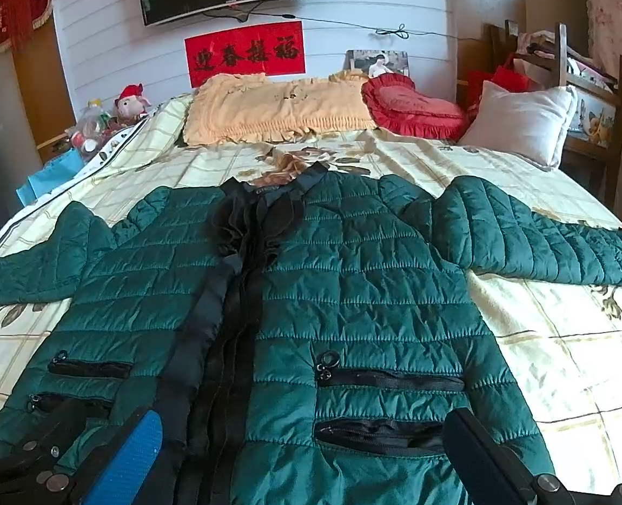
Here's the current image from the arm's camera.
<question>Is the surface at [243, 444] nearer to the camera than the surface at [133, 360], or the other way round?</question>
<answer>It's the surface at [243, 444].</answer>
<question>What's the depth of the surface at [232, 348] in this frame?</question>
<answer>About 25.4 centimeters.</answer>
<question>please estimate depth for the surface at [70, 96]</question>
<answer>I'd say 121.3 centimeters.</answer>
